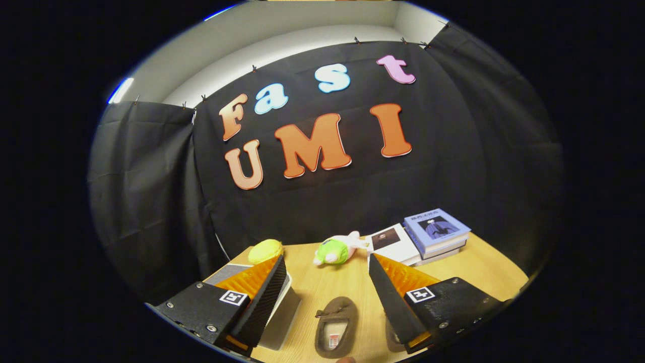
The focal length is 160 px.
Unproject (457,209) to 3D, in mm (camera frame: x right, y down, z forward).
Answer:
(719, 135, 694)

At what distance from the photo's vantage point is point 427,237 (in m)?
0.393

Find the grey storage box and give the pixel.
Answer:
[282,315]

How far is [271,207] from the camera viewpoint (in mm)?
901

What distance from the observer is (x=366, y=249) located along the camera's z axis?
588 mm

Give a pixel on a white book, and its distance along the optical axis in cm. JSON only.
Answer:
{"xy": [390, 243], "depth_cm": 50.3}

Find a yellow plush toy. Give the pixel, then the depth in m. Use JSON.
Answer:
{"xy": [265, 250], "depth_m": 0.594}

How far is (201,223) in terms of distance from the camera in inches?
36.43

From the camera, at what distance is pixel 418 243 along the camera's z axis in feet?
1.369

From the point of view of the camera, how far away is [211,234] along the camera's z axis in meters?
0.970

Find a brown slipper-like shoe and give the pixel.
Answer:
(336,326)

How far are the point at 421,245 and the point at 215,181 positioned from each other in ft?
4.072

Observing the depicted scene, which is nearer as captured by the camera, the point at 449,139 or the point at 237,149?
the point at 449,139

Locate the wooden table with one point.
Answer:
(478, 275)

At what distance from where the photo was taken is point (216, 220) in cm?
101.0

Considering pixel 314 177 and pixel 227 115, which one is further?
pixel 227 115

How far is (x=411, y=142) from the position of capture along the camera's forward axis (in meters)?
0.708

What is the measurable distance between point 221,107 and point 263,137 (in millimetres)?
584

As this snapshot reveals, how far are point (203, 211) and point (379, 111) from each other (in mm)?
1361

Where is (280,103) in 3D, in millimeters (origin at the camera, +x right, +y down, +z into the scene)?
(-264, -557, 808)

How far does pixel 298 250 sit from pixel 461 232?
664 millimetres

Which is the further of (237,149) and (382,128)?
(237,149)
